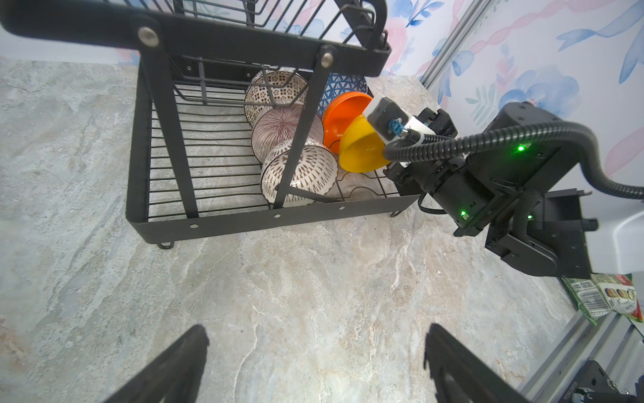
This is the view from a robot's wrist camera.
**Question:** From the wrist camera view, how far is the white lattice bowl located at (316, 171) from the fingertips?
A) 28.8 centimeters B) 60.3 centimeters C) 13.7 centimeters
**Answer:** A) 28.8 centimeters

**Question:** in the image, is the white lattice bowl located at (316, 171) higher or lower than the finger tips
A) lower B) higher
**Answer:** B) higher

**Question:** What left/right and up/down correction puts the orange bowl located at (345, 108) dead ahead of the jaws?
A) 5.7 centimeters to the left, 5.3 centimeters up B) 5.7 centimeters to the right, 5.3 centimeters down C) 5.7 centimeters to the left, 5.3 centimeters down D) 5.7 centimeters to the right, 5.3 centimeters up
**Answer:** D) 5.7 centimeters to the right, 5.3 centimeters up

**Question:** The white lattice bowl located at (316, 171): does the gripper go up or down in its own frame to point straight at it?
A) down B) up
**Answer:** A) down

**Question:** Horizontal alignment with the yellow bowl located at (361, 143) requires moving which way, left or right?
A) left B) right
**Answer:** B) right

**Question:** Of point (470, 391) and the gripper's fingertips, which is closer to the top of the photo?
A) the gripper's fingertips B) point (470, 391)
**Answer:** A) the gripper's fingertips

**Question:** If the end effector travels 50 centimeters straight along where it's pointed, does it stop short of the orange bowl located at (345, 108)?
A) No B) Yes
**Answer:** A) No

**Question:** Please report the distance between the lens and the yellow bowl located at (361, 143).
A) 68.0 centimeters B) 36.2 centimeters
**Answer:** B) 36.2 centimeters

